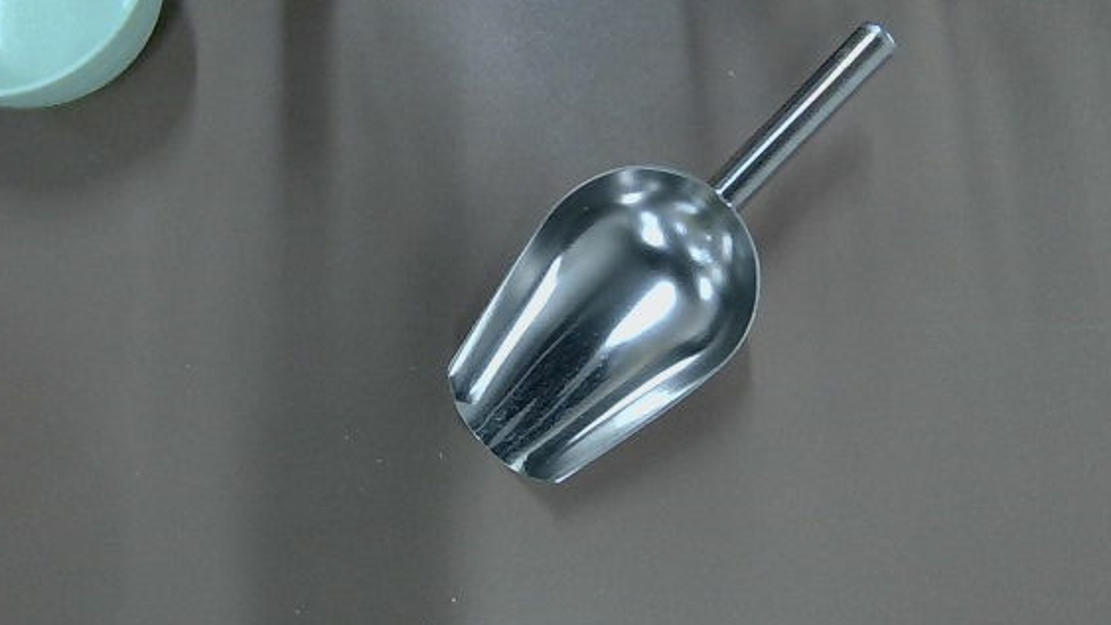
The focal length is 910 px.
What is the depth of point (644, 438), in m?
0.407
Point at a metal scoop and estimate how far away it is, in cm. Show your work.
Pixel: (626, 302)
Edge pixels: (483, 441), (889, 35)
Size in pixels = sqrt((889 - 483)^2 + (441 - 35)^2) = 574 px
Physical size: about 23.8 cm
Depth = focal length * physical size / size in pixels = 910 * 23.8 / 574 = 37.7 cm
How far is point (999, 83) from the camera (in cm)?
41.9
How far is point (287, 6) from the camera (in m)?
0.446
